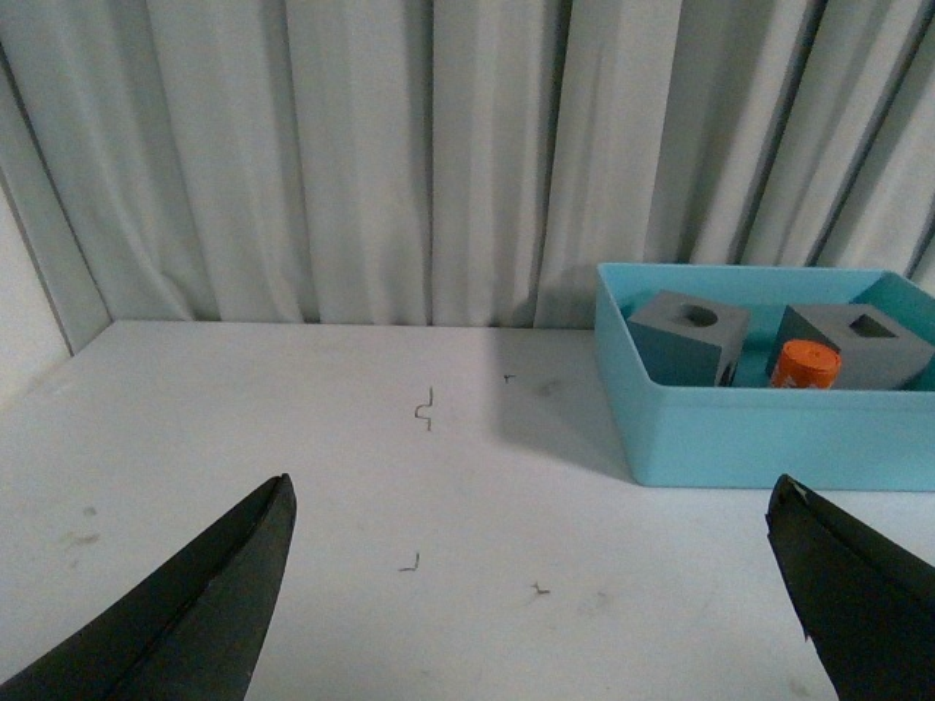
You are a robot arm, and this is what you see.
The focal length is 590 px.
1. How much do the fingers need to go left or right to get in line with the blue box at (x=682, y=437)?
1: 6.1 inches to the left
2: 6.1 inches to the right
2: 6.1 inches to the right
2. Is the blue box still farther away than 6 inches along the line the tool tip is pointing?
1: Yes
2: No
1: Yes
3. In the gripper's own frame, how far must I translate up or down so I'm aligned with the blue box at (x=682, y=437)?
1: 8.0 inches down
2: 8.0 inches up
1: 8.0 inches down
